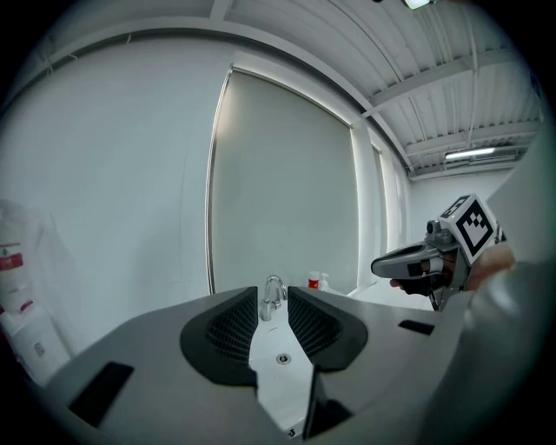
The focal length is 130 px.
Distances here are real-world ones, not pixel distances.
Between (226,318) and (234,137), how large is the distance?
89.8 centimetres

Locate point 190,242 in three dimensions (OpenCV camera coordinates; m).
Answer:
(-0.359, 0.079, 0.478)

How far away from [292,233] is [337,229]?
0.513 meters

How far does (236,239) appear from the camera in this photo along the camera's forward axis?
71.1 cm

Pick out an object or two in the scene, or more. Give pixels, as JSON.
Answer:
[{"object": "drain", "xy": [282, 358]}]

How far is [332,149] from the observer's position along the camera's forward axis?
3.789 feet

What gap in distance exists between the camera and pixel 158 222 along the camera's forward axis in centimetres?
41.2

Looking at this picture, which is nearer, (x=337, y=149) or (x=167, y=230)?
(x=167, y=230)

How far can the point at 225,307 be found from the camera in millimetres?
76

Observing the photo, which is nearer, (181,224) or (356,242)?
(181,224)

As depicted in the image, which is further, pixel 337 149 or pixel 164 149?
pixel 337 149

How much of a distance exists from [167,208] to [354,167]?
1724mm

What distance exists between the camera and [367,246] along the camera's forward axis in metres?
1.292

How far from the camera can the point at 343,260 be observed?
1.190 m

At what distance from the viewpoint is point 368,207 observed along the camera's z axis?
129.3 cm

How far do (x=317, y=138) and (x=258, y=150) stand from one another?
640mm

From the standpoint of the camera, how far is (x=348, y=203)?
1248 mm

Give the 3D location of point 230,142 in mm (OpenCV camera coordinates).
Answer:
(-286, -485, 695)
